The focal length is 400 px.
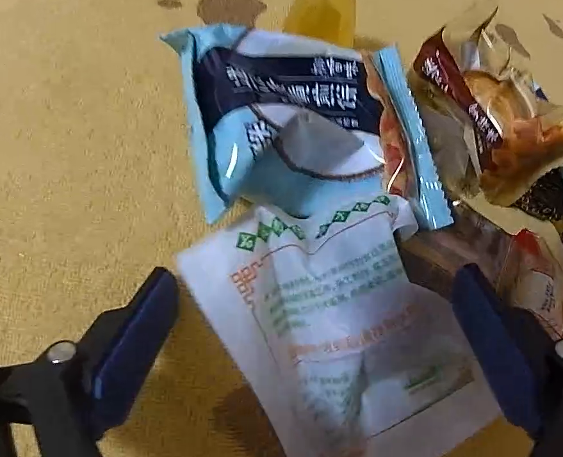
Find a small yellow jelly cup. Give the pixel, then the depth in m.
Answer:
(323, 9), 0.154 m

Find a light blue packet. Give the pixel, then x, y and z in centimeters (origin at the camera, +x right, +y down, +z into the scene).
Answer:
(275, 118), at (-0.2, -3.1, 10.9)

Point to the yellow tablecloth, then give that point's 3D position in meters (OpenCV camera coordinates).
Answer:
(18, 73), at (-0.119, -0.062, 0.137)

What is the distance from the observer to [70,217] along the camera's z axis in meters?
0.125

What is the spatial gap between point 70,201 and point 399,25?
8.61 inches

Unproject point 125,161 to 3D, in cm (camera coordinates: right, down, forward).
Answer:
(-5.9, -2.3, 13.8)

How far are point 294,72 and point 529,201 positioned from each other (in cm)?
14.0

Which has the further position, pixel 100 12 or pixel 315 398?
pixel 100 12

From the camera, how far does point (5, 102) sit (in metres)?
0.131

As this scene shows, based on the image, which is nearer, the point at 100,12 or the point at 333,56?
the point at 333,56

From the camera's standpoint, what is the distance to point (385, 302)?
0.363ft

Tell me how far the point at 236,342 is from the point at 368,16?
209 millimetres

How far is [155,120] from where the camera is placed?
14.9cm

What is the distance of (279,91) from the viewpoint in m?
0.119

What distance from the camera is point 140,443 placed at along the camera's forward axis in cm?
10.4

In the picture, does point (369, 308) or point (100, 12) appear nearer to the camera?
point (369, 308)

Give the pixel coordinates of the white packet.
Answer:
(345, 317)

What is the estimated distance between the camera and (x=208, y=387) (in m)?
0.118

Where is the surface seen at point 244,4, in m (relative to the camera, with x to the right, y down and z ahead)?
(-0.022, -0.122, 0.192)

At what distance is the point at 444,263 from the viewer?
13.7 cm

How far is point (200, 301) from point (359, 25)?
18.6 centimetres
